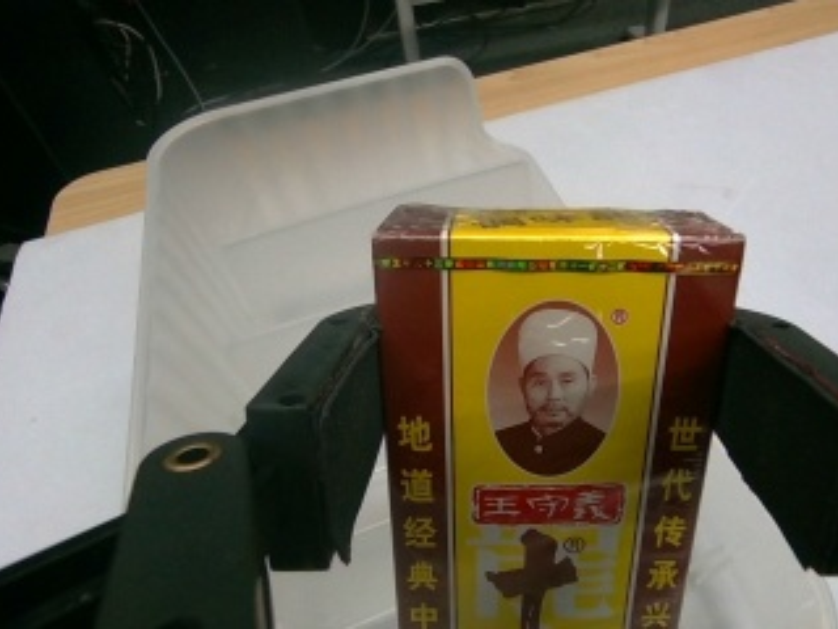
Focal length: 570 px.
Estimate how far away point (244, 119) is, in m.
0.22
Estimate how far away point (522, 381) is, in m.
0.09
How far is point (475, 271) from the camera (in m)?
0.09
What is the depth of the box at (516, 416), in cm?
9.3
